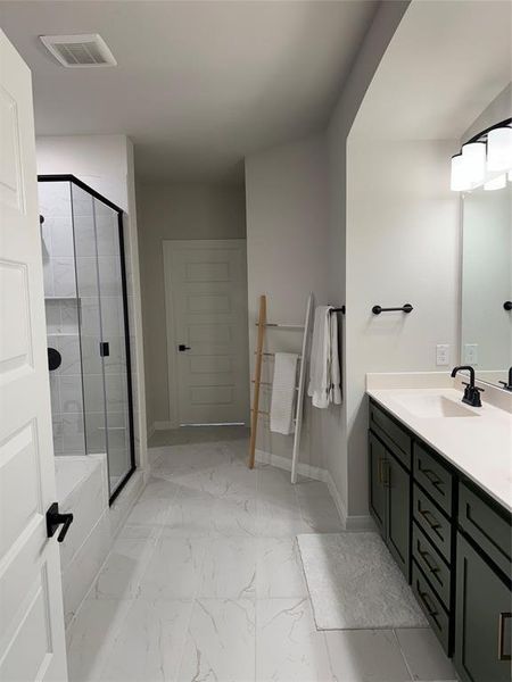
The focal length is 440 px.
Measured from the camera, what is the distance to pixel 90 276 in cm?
288

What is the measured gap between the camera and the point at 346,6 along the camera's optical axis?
1.78m

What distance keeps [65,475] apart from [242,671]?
4.12 ft

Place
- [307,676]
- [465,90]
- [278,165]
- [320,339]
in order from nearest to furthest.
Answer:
1. [307,676]
2. [465,90]
3. [320,339]
4. [278,165]

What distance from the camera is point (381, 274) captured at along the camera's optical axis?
2.55 metres

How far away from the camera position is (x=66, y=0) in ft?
5.74

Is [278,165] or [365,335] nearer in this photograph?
[365,335]

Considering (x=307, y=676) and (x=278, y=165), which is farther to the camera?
(x=278, y=165)

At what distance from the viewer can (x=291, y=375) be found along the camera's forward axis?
354 centimetres

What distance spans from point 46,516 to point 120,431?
2.07 m

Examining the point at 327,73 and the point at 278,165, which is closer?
the point at 327,73

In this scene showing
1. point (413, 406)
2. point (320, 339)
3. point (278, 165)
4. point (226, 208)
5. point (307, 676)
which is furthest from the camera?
point (226, 208)

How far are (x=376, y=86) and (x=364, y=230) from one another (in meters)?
0.77

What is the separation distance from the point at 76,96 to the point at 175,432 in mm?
3332

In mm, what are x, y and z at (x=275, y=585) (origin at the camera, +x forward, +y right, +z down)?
(2188, 99, 1224)

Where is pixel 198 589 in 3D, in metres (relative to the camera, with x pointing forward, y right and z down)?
(2.17, -0.28, 1.23)

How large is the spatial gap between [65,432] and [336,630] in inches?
76.6

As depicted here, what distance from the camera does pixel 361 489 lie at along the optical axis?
8.84 ft

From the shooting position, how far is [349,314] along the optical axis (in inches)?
102

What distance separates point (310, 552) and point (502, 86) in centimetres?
253

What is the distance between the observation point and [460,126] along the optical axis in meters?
2.36

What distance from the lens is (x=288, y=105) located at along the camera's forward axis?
8.92 ft

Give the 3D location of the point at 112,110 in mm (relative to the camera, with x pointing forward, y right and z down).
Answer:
(2752, -904, -1447)
